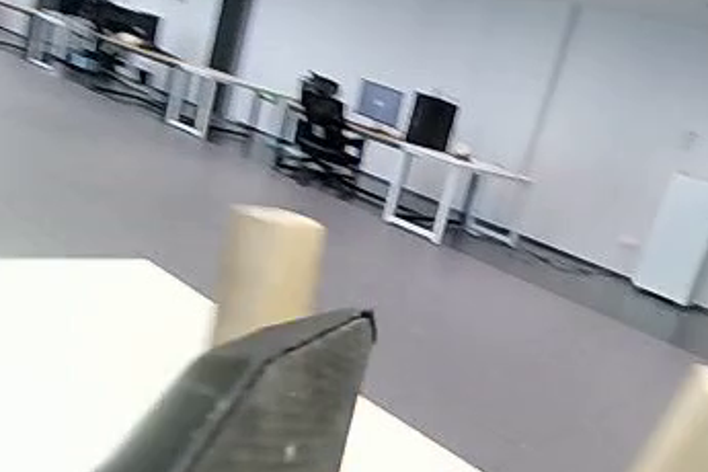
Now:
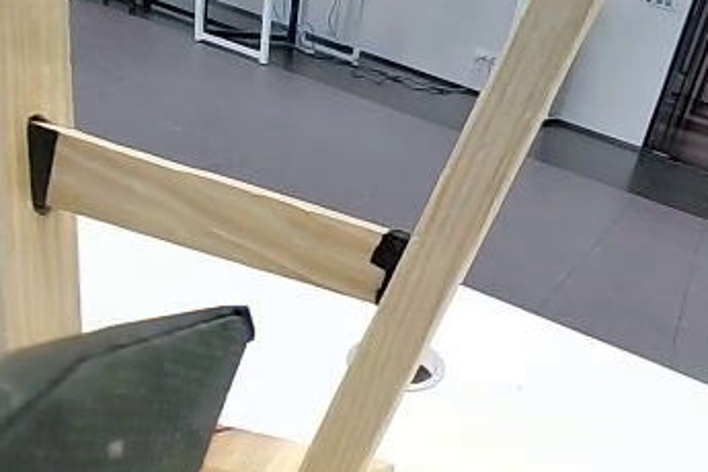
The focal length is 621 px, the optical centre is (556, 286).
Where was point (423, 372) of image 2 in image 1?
out of view
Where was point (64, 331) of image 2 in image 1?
out of view
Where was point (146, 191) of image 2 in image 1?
out of view
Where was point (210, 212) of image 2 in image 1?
out of view
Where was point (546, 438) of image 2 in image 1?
out of view
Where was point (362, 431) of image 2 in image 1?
out of view
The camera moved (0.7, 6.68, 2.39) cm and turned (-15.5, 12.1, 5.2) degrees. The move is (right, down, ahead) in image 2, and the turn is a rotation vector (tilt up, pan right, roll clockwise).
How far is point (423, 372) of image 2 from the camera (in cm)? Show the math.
Same point in image 1: out of view, so can't triangulate
Depth by eye ≈ 37.6 cm
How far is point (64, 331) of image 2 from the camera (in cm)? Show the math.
Same point in image 1: out of view, so can't triangulate
Depth by eye ≈ 21.2 cm
